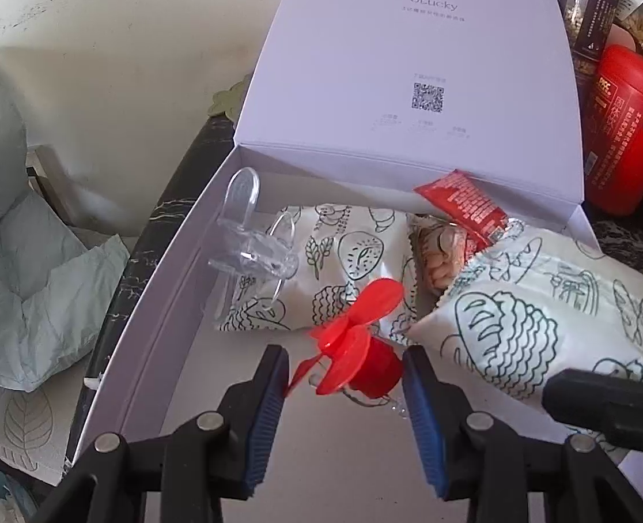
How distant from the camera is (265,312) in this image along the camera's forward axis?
165 mm

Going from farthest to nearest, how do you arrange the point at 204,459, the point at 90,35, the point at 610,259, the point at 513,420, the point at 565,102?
the point at 90,35 → the point at 565,102 → the point at 513,420 → the point at 610,259 → the point at 204,459

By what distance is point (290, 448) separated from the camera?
14.8cm

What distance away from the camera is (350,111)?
195 millimetres

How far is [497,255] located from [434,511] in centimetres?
11.8

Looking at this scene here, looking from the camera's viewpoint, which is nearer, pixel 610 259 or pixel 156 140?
pixel 610 259

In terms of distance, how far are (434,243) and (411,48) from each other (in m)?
0.130

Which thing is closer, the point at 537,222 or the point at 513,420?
the point at 513,420

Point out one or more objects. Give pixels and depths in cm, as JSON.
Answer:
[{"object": "red canister", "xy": [634, 138], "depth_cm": 19.6}, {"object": "open white box", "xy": [167, 316], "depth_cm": 15.2}, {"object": "red sachet", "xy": [464, 204], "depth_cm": 16.4}, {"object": "small red fan", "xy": [357, 345], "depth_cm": 10.4}, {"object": "bread-print packet", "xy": [340, 253], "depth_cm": 15.8}]

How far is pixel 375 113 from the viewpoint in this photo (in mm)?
194

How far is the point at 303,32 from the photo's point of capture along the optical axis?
0.204m

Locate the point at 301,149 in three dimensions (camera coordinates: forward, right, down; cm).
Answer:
(19.9, -1.2, -6.5)

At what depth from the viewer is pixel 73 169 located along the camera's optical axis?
1.820ft

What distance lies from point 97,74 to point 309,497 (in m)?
0.588

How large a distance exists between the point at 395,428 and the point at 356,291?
0.227 ft

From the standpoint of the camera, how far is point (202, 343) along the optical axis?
0.179 m

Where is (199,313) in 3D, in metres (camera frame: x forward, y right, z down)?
(0.184, -0.067, 0.028)

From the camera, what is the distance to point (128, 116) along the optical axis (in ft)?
1.546
